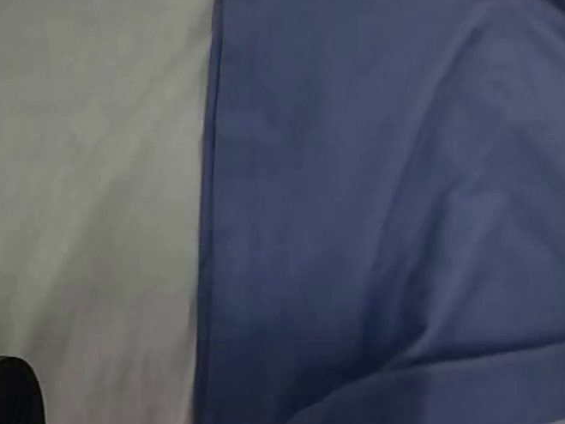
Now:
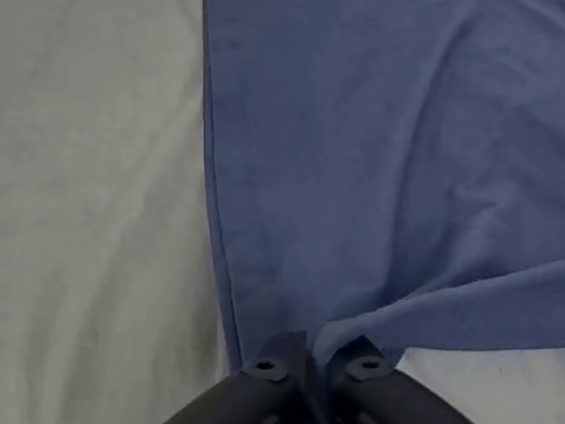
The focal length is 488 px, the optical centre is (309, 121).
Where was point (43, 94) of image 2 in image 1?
[40, 11]
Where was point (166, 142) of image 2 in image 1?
[167, 87]
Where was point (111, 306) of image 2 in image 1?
[90, 255]
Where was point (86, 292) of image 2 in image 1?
[63, 235]
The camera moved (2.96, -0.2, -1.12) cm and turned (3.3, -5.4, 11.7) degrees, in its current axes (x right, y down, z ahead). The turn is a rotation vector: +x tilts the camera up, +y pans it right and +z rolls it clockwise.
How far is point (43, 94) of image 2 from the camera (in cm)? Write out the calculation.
In image 1: (40, 11)
Lens distortion: too large to triangulate
Depth ~ 29.7 cm
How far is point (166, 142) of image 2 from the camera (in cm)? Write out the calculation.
In image 1: (167, 87)
Lens distortion: small
With the camera's turn undone = (167, 87) rotated by (-3.3, 5.4, -11.7) degrees = (214, 140)
Disparity in x = 214 - 166 = 48 px
Pixels from centre = 214 - 309 = -95 px
Depth = (focal length * move right - pixels from centre * move ahead) / disparity = (488 * 2.96 - (-95) * (-1.12)) / 48 = (1444.48 - 106.4) / 48 = 1338.08 / 48 = 27.9 cm
